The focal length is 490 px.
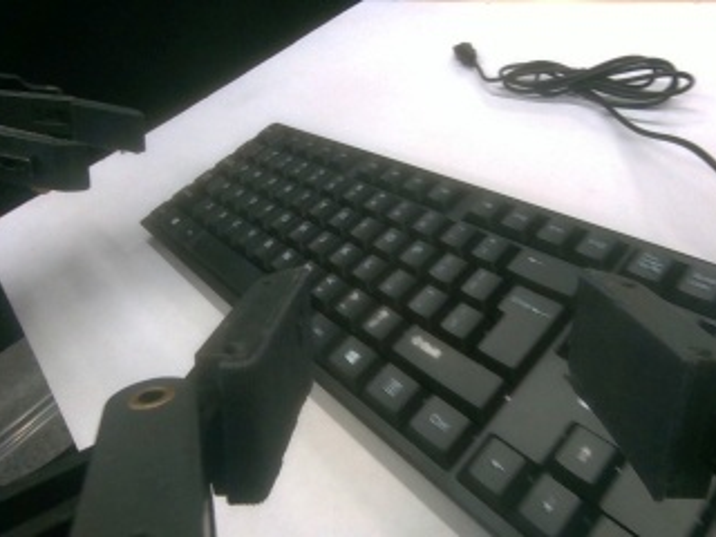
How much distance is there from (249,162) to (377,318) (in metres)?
0.20

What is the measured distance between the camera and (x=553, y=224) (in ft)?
0.69

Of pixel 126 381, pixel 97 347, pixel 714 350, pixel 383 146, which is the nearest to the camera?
pixel 714 350

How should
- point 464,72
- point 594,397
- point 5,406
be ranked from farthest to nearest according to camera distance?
point 5,406 > point 464,72 > point 594,397

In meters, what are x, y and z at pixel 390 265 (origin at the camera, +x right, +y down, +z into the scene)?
(0.016, -0.002, 0.229)

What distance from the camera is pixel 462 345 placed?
0.612 feet

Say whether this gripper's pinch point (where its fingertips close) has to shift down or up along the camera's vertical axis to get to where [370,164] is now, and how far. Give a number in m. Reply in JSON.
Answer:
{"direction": "up", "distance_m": 0.069}

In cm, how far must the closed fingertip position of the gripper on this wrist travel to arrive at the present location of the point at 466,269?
10.3

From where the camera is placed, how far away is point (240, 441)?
0.07 meters

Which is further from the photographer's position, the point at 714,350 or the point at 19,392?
the point at 19,392

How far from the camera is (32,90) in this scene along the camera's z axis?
0.29m

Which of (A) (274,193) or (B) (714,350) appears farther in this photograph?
(A) (274,193)

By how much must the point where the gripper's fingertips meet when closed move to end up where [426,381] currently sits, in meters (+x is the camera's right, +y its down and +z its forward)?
(0.008, 0.036, 0.072)

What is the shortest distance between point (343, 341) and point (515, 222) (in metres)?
0.09

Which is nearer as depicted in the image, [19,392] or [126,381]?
[126,381]

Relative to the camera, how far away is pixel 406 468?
0.591ft

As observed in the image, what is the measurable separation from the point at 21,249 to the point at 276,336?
427mm

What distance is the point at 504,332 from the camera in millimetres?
181

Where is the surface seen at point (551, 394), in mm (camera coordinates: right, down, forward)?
(66, 43, 161)

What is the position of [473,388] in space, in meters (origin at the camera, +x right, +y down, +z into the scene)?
(0.041, 0.043, 0.171)

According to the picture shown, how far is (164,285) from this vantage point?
0.32m

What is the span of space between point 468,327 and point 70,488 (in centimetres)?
14.7

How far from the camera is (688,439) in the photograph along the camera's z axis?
0.199ft

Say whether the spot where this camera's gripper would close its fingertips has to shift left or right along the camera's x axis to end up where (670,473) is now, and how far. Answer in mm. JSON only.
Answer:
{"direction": "right", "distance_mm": 25}

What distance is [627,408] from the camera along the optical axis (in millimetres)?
70

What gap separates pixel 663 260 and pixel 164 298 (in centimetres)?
26.8

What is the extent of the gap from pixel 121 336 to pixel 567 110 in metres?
0.31
